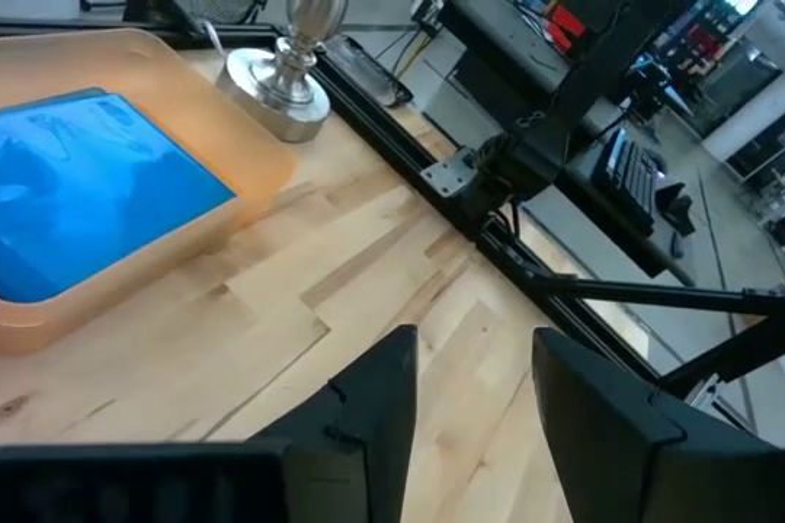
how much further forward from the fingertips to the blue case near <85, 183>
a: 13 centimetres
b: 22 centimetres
b
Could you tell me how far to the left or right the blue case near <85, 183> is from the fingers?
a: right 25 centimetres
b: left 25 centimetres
b
